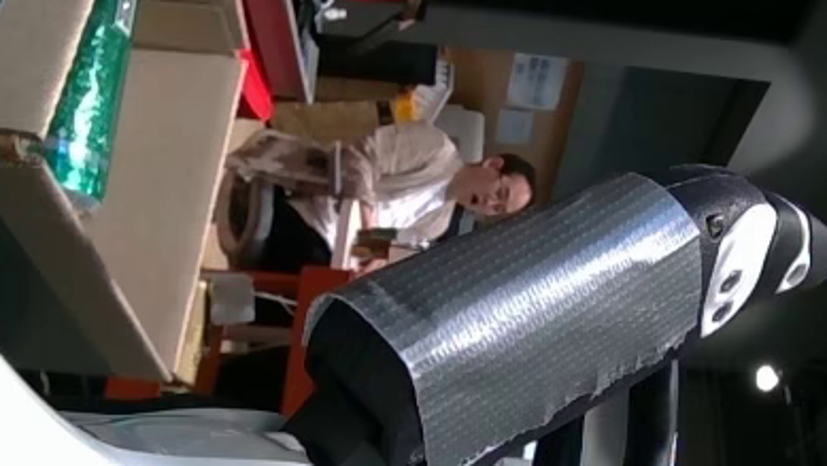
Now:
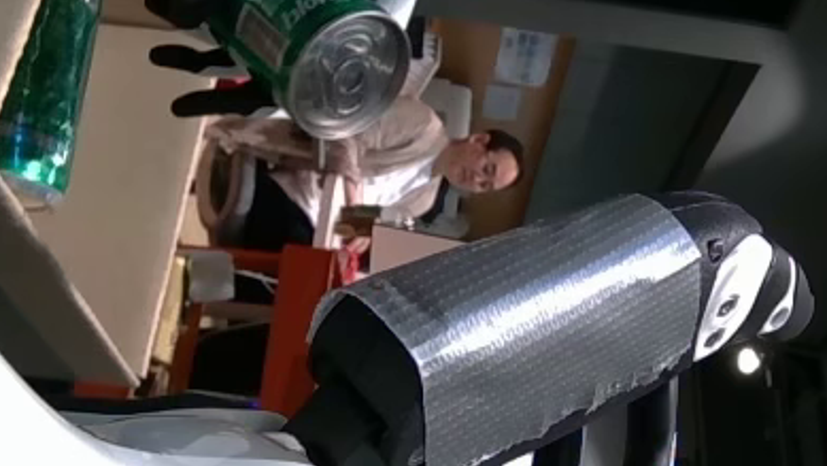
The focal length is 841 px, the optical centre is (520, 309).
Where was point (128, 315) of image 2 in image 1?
[162, 315]
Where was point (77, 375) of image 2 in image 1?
[113, 371]
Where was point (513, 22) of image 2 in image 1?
[522, 47]
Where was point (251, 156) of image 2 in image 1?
[269, 183]
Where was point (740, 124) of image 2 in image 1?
[752, 141]
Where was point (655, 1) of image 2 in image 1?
[663, 22]
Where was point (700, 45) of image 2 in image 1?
[709, 65]
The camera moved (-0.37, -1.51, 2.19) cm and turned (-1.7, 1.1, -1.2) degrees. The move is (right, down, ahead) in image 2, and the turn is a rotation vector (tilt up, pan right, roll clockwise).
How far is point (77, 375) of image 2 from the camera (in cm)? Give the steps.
Same point in image 1: (113, 371)
Lens distortion: small
With the camera's turn undone = (113, 371) rotated by (1.7, -1.1, 1.2) degrees = (93, 338)
Shift in y = 338 − 375 = -37 px
Pixels from centre = 338 − 309 = 29 px
Depth = (focal length × move down − pixels from centre × move ahead) ÷ shift = (841 × (-1.51) − 29 × 2.19) ÷ (-37) = (-1269.91 − 63.51) ÷ (-37) = -1333.42 ÷ (-37) = 36.0 cm
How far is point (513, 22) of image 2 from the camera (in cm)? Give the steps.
Same point in image 1: (522, 47)
Lens distortion: small
With the camera's turn undone = (522, 47) rotated by (1.7, -1.1, 1.2) degrees = (512, 19)
Shift in y = 19 − 22 = -3 px, too small to triangulate
Depth ≈ 366.9 cm
